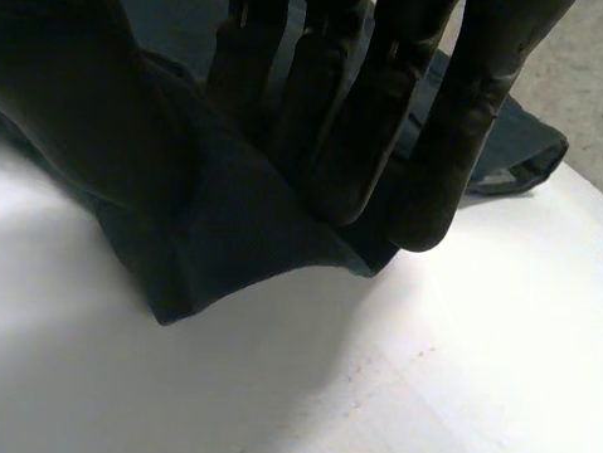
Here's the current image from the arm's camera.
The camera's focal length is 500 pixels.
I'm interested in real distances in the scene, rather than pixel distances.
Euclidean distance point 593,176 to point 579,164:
2.1 centimeters.
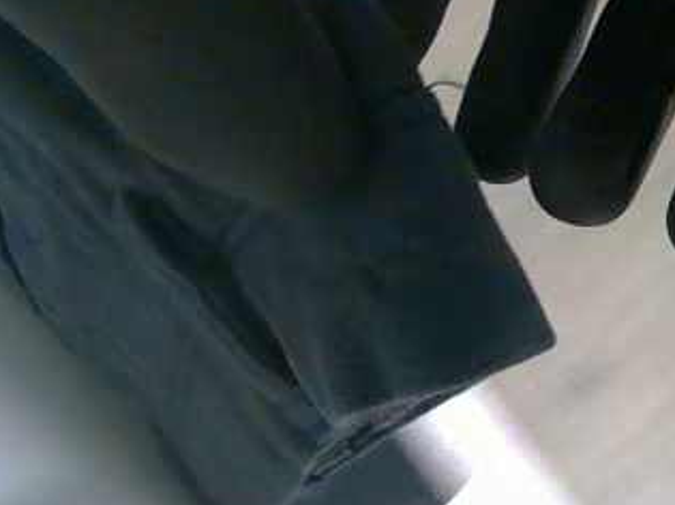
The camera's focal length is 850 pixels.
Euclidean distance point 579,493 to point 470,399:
10.4 centimeters.
